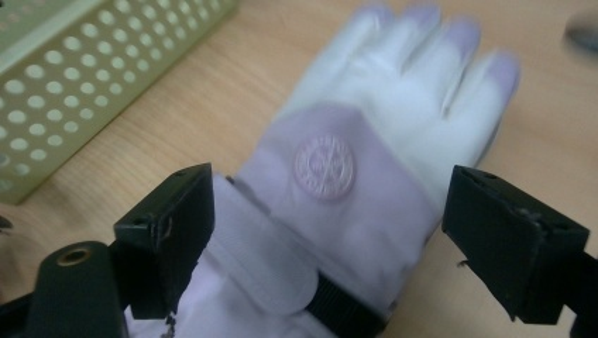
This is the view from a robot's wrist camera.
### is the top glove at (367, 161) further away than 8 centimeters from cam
Yep.

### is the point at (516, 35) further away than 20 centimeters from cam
Yep.

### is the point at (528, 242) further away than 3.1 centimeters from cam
Yep.

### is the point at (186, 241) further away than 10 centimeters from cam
Nope.

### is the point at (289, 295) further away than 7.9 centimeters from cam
Yep.

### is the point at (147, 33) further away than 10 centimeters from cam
Yep.

